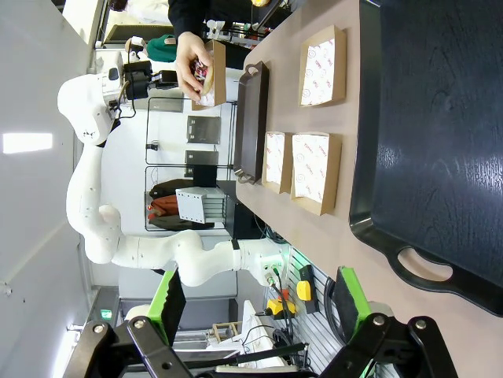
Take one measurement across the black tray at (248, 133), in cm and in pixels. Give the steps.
Real size: about 40.7 cm
Opposite edges: (247, 181), (255, 64)
Size in pixels = sqrt((255 - 247)^2 + (181 - 64)^2) = 117 px
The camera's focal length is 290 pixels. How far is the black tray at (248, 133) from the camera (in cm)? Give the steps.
Distance from the camera = focal length * real size / size in pixels = 290 * 40.7 / 117 = 100.9 cm
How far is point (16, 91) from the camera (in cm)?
182.1
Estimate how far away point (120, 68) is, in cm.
54.0
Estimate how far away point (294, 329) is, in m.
0.933
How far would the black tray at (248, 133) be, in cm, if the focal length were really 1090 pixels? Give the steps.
Distance from the camera = focal length * real size / size in pixels = 1090 * 40.7 / 117 = 379.2 cm
